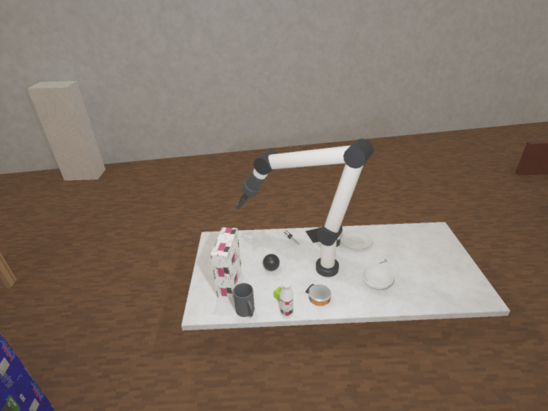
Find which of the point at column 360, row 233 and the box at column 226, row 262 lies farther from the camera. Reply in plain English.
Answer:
For the point at column 360, row 233 versus the box at column 226, row 262, the deeper object is the point at column 360, row 233.
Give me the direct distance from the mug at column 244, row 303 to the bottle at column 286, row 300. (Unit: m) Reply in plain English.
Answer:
distance from the mug at column 244, row 303 to the bottle at column 286, row 300 is roughly 0.15 metres
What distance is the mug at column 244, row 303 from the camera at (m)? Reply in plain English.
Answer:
The depth of the mug at column 244, row 303 is 1.26 metres.
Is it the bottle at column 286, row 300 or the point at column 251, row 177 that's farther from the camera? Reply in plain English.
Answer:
Given the bottle at column 286, row 300 and the point at column 251, row 177, the farther one from the lens is the point at column 251, row 177.
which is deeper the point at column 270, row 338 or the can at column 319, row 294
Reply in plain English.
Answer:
Comparing how far the point at column 270, row 338 and the can at column 319, row 294 are from the camera, the farther is the point at column 270, row 338.
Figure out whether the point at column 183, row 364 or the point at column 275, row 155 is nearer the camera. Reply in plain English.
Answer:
Comparing the point at column 275, row 155 and the point at column 183, row 364, the smaller distance from the camera belongs to the point at column 275, row 155.
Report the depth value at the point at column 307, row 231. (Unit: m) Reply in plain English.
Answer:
From the lens, the point at column 307, row 231 is about 1.71 metres away.
